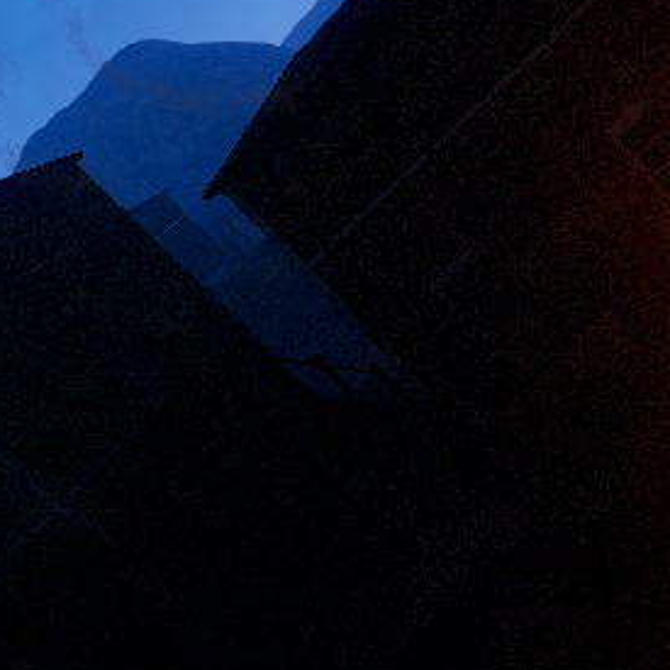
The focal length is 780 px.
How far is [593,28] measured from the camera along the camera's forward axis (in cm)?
1105

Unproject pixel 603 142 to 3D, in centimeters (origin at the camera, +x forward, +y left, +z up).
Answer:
(1172, -429, 310)

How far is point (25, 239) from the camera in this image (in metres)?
18.6

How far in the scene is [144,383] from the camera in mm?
23760

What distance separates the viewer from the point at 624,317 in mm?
12952

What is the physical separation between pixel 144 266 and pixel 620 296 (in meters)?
12.7

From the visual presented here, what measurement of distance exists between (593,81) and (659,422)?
17.4 ft

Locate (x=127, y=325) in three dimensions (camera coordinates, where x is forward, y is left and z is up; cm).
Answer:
(1922, 467, 36)

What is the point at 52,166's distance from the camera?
2052 cm

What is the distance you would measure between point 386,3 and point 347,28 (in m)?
1.16

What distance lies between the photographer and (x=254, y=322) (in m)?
38.0

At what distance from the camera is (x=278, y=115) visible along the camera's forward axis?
12.8 m

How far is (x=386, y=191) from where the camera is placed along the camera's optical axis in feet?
43.0

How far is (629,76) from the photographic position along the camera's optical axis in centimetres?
1120

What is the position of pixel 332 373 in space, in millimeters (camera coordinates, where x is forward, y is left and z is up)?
(16339, -48, -715)
